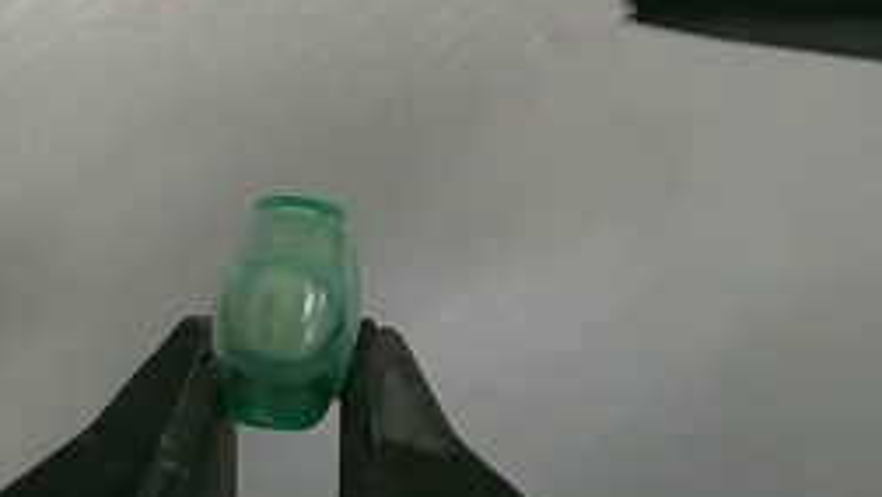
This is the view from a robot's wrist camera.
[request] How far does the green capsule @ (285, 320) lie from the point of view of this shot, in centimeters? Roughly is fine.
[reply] I'd estimate 13 centimeters.
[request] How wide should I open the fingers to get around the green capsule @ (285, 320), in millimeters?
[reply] Approximately 14 millimeters.
